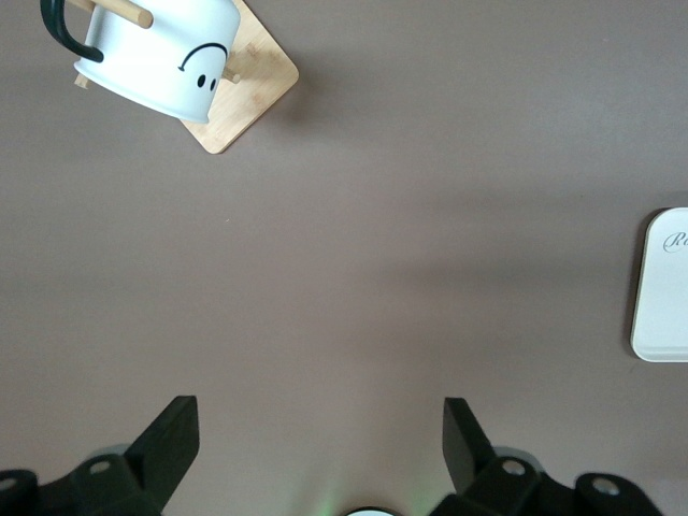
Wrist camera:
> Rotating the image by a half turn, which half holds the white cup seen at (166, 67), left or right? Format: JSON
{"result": "right"}
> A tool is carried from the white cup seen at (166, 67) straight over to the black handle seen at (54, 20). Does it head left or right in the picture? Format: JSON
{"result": "left"}
